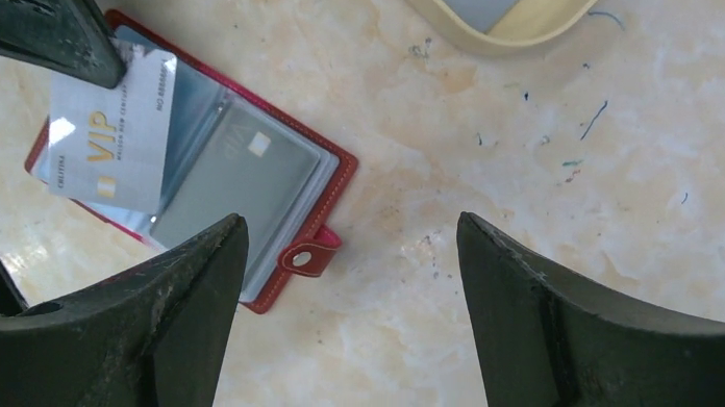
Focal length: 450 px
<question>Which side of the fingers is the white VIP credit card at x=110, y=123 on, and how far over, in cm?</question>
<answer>11.5 to the left</answer>
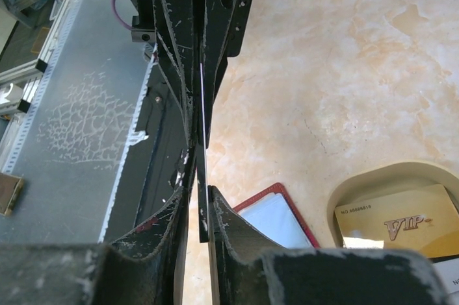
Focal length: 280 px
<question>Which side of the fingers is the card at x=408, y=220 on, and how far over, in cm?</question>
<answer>17.1 to the right</answer>
